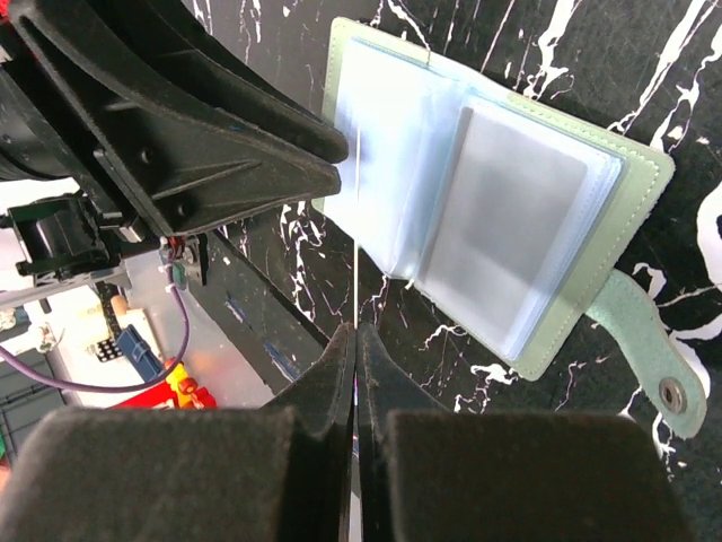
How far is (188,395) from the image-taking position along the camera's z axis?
0.69m

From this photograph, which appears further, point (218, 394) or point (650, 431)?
point (218, 394)

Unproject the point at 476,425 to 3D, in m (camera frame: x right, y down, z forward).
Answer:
(0.009, 0.011, 0.033)

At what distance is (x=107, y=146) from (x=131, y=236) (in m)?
0.05

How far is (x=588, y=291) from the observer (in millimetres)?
157

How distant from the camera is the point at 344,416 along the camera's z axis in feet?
0.24

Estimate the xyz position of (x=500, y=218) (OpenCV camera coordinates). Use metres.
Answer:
(0.053, -0.022, 0.170)

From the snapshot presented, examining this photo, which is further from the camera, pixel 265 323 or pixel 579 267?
pixel 265 323

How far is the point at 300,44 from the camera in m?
0.24

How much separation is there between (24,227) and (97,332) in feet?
2.46

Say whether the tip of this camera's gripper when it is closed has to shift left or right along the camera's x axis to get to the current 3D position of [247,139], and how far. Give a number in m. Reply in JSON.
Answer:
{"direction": "left", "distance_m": 0.043}

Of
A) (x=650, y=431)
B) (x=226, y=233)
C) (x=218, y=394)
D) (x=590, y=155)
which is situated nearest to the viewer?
(x=590, y=155)

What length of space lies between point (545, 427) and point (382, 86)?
7.33 inches

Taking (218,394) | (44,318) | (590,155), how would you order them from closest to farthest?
(590,155), (218,394), (44,318)

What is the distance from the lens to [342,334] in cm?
13.0

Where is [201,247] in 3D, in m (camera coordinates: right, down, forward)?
(-0.166, -0.029, 0.457)

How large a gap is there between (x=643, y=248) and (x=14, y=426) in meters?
2.93

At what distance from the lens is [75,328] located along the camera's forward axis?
101.1cm

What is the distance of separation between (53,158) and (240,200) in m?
0.08

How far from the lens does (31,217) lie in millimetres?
407

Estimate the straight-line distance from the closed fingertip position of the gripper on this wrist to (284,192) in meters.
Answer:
0.08

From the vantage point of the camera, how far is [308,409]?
78mm

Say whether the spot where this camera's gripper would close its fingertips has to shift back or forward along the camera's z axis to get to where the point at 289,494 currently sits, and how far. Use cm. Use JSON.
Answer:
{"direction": "back", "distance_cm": 11.3}

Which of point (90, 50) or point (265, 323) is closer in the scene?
point (90, 50)

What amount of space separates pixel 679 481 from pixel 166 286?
615 millimetres

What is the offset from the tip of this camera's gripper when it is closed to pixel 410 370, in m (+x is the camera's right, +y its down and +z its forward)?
(0.030, 0.037, 0.112)

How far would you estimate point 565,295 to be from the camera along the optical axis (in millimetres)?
162
